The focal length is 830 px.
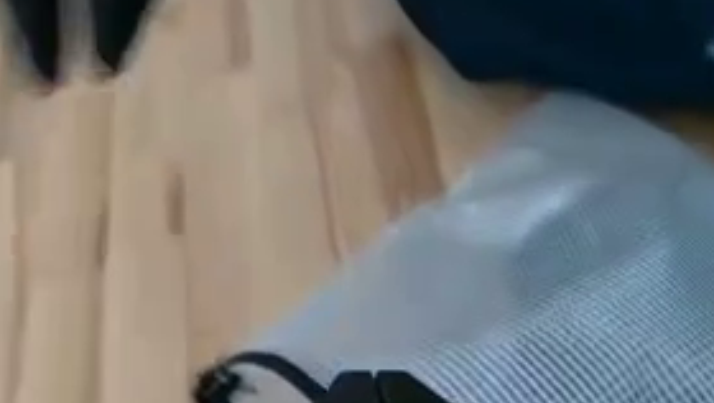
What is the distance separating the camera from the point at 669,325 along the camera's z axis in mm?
341

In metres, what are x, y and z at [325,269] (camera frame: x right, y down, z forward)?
(-0.016, 0.033, 0.393)

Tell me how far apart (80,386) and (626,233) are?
0.260 meters

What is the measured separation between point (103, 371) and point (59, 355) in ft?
0.090

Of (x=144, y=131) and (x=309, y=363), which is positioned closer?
(x=309, y=363)

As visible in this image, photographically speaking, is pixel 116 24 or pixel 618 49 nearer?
pixel 116 24

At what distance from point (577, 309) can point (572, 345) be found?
17 mm

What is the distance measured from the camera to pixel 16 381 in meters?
0.390

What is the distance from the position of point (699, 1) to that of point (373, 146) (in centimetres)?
16.4

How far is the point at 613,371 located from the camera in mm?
334

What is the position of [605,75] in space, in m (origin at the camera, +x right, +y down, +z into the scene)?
(0.112, -0.057, 0.390)

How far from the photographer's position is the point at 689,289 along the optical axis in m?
0.349

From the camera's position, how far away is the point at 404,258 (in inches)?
15.25

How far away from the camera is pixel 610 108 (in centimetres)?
41.0

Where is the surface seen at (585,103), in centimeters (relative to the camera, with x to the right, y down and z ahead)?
(11.0, -4.7, 41.6)

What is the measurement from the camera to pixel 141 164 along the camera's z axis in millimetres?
462

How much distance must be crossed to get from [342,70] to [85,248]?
172 mm

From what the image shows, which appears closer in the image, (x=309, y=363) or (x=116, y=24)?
(x=116, y=24)

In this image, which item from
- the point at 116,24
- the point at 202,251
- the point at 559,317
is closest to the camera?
the point at 116,24

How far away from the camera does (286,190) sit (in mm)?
427

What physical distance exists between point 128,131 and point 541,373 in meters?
0.275

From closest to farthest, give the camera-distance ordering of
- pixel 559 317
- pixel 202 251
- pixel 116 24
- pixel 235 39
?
pixel 116 24 < pixel 559 317 < pixel 202 251 < pixel 235 39

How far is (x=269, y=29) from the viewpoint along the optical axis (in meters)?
0.507
